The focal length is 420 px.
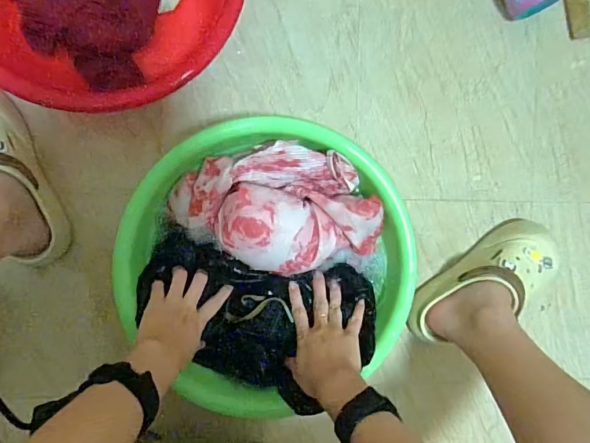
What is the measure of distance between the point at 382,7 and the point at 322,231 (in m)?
0.372

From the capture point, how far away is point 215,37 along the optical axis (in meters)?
0.492

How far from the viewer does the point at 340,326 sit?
0.533 meters

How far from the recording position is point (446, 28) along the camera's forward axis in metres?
0.652

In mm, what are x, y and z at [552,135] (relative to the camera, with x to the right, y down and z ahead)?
(412, -137, 676)

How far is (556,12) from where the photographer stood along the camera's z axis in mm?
656

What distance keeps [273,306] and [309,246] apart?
0.107 meters

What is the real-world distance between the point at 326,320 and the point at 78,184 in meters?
0.400

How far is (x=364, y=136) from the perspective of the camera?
2.110 feet

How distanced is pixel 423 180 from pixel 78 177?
0.521 m

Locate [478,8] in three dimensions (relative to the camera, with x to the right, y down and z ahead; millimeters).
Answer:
(290, -337, 659)

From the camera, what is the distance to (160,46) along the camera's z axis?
0.586 m

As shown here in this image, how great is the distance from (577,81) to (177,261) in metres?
0.687

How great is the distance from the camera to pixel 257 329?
21.81 inches

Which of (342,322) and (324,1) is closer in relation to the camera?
(342,322)

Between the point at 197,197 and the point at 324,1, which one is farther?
the point at 324,1

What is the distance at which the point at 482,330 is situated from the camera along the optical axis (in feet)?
1.823

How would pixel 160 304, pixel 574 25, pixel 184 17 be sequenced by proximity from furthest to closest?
1. pixel 574 25
2. pixel 184 17
3. pixel 160 304

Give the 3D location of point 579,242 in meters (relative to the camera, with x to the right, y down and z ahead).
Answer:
(0.460, 0.033, 0.689)

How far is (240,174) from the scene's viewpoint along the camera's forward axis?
20.28 inches

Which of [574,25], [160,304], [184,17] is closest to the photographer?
[160,304]

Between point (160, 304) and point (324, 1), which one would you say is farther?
point (324, 1)

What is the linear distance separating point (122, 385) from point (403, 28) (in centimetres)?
60.9
